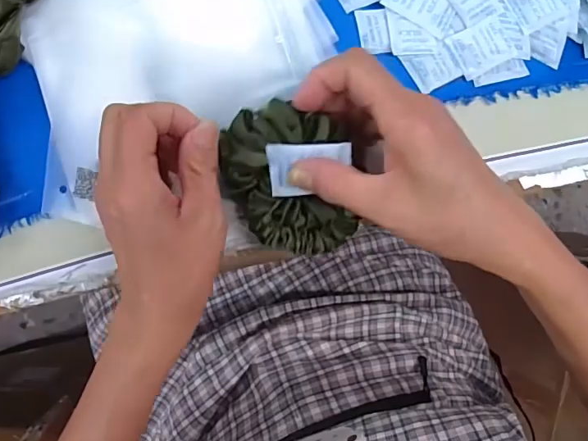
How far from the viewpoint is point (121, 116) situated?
0.258 meters

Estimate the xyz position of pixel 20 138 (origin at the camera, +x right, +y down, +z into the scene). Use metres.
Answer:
(-0.195, -0.065, 0.323)

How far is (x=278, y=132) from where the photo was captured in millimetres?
283

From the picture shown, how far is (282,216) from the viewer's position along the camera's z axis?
31.4cm

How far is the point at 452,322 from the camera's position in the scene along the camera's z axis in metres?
0.470

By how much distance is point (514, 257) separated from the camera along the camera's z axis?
248 millimetres

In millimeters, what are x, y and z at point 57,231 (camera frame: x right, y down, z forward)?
(-179, 5, 353)

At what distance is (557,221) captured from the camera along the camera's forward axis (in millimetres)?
1118

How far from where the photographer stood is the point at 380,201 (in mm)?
260

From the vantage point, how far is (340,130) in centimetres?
29.4

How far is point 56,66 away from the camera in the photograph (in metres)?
0.308

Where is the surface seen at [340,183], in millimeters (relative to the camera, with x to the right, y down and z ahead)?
(25, -20, 270)
